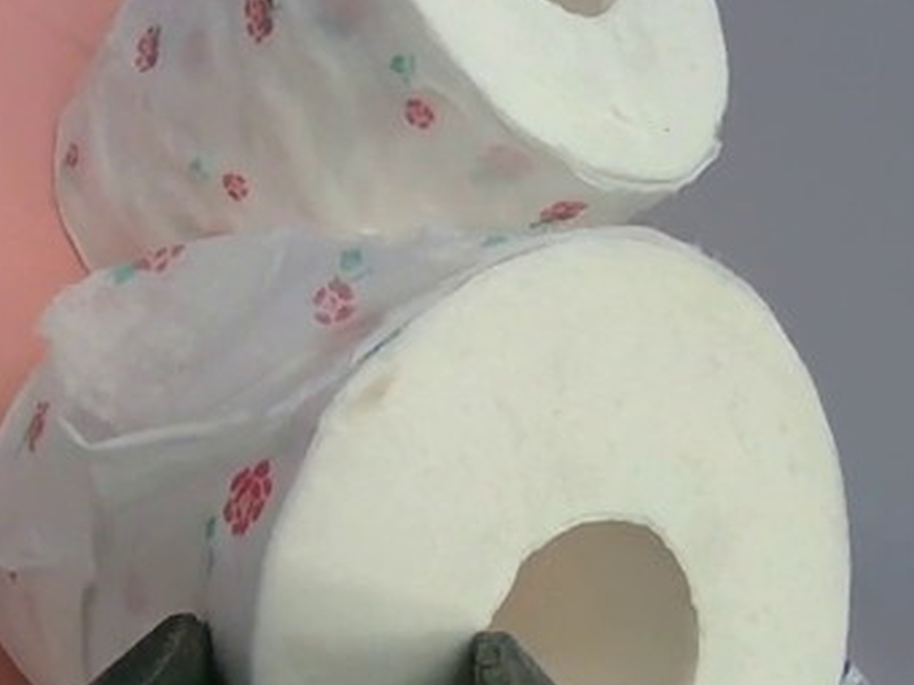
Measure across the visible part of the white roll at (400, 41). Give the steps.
Real size ≈ 13.8 cm
Edge pixels: (89, 67), (716, 15)
Size in pixels = √((716 - 89)² + (67 - 15)²) = 629 px
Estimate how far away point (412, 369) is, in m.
0.127
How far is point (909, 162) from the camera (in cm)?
55.7
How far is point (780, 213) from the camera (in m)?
0.598
